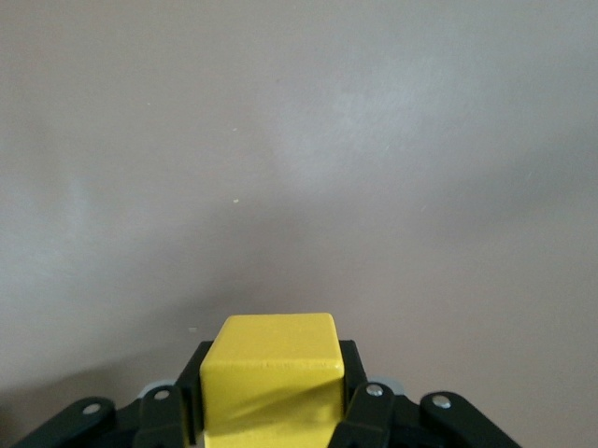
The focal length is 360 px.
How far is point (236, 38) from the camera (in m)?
0.36
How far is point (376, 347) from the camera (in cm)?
40.9
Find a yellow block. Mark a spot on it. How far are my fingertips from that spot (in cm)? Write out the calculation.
Where the fingertips would meet: at (277, 356), depth ≈ 16.4 cm
Yellow block: at (273, 369), depth ≈ 12.2 cm
Ahead = object depth - fingertip depth = 12.2 - 16.4 = -4.2 cm
Right of the fingertips ≈ 0.1 cm
Down from the fingertips ≈ -1.1 cm
Total distance = √(ahead² + right² + down²) = √((-4.2)² + 0.1² + (-1.1)²) = 4.3 cm
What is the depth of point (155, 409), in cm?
10.6
